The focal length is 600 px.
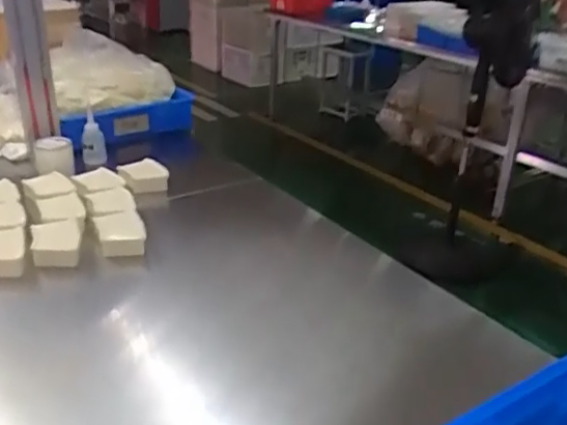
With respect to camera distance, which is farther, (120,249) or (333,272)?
(333,272)

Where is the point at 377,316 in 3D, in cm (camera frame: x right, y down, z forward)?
(19.8, 21.9, 128.2)

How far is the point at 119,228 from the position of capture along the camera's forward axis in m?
1.134

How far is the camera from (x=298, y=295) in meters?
1.371

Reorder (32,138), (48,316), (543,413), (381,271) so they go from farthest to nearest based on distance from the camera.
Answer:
(32,138)
(381,271)
(48,316)
(543,413)

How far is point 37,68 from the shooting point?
4.634 ft

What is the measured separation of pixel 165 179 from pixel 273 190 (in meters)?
0.272

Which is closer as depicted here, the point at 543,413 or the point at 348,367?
the point at 543,413

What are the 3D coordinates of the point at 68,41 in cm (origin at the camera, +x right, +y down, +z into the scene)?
(-62.8, -50.0, 174.4)

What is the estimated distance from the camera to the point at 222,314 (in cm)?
140.4

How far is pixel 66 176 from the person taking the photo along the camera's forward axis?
4.467 feet

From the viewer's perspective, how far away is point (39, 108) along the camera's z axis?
143.4cm

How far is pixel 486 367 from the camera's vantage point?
127.7cm

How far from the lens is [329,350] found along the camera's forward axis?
1364 mm

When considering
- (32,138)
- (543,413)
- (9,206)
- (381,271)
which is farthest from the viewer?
(32,138)

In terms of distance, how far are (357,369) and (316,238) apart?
30.4 cm

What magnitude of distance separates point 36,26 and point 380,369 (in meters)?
1.125

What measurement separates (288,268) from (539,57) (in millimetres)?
1808

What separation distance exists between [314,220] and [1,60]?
50.94 inches

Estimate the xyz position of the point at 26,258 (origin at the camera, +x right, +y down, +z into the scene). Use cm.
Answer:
(-44.5, 8.0, 102.7)

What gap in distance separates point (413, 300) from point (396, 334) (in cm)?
8.3

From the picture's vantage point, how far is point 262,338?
4.674 feet
